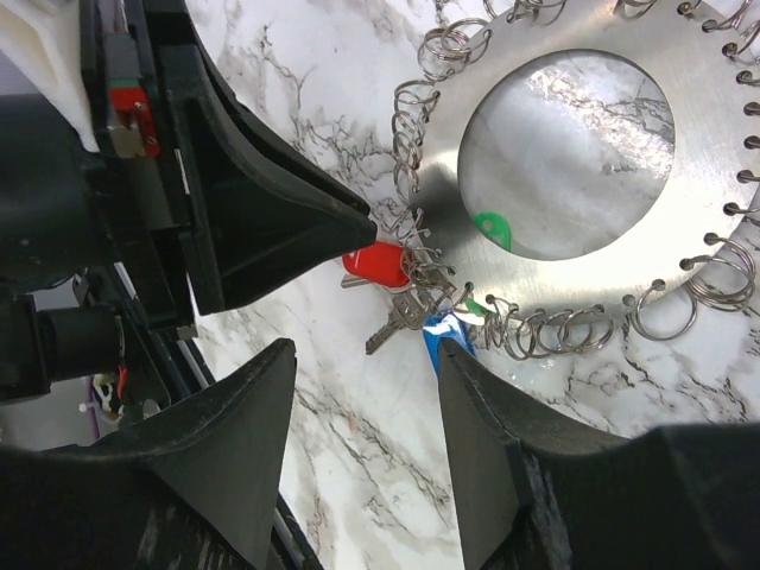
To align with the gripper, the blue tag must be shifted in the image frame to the left.
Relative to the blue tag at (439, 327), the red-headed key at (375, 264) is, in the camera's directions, 3.2 centimetres to the left, 3.2 centimetres up and 1.6 centimetres forward.
